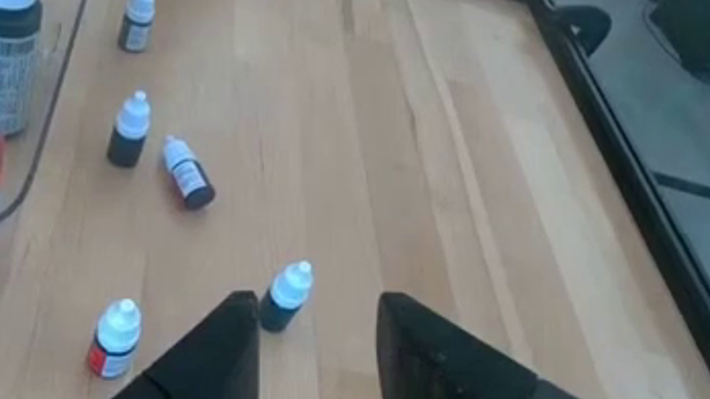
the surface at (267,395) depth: 30.9 centimetres
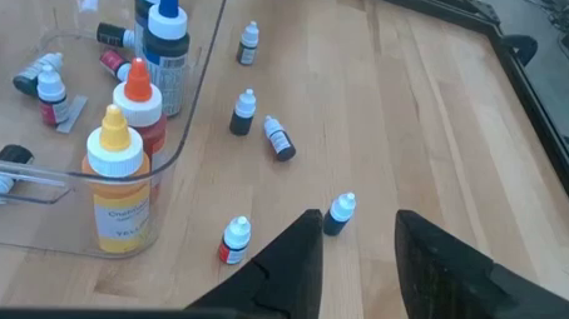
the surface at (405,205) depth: 37.9 centimetres
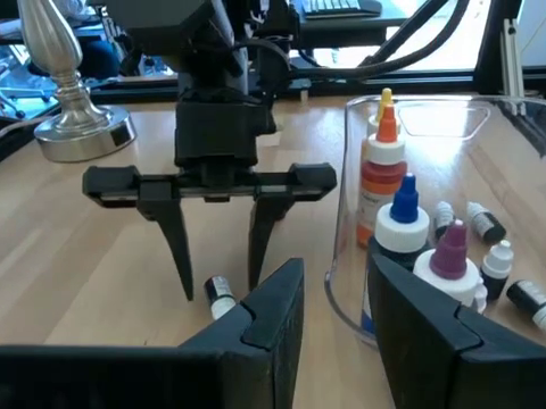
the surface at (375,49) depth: 93.9 centimetres
